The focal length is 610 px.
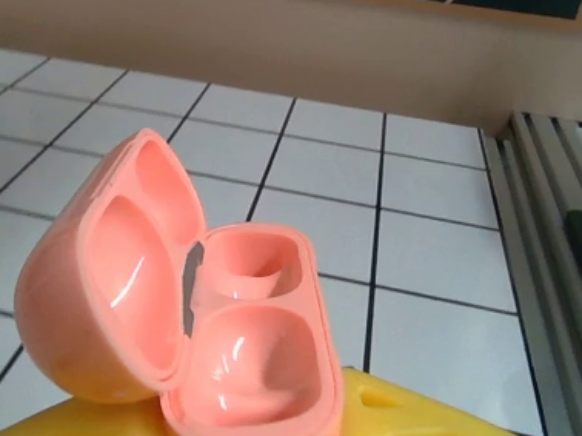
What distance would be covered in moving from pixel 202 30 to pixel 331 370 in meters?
0.698

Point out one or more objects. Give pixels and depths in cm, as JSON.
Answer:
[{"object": "case", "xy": [248, 339], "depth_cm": 8.2}]

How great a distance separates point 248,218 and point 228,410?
0.414 meters

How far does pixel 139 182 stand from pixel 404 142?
1.821ft

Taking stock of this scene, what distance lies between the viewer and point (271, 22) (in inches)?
27.70

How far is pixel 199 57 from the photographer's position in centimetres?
73.9

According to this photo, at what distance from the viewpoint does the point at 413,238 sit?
19.25 inches

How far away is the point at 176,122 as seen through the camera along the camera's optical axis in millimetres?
603

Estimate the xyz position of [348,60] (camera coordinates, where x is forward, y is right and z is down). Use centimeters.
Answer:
(71.4, 6.7, -18.5)

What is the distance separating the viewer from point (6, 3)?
74.0cm

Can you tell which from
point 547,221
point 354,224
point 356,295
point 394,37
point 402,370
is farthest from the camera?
point 394,37

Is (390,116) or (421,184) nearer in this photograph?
(421,184)

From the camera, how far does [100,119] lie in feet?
1.938

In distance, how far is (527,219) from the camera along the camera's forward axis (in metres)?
0.551

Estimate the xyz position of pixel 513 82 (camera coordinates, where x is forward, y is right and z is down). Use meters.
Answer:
(0.702, 0.250, -0.154)

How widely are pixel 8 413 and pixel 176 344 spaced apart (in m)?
0.291

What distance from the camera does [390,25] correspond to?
2.252 ft
